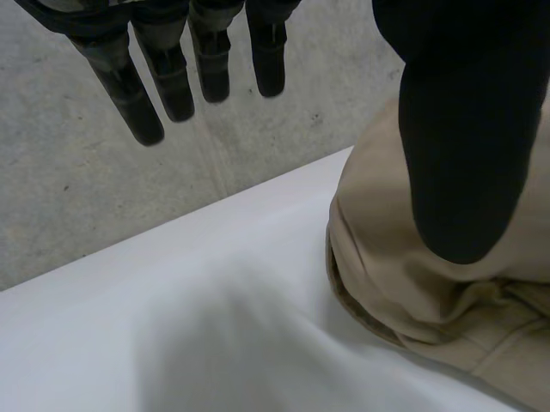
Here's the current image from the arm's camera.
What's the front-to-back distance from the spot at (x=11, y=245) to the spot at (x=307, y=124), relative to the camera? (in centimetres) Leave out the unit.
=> 17.0
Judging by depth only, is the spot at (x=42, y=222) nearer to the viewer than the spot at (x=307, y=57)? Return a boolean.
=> True
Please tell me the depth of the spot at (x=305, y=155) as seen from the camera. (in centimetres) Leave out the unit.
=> 62.0
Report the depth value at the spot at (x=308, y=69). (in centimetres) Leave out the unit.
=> 59.5
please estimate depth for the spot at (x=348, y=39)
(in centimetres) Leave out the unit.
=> 62.2
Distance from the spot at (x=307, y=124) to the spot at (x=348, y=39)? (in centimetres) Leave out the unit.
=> 17.8
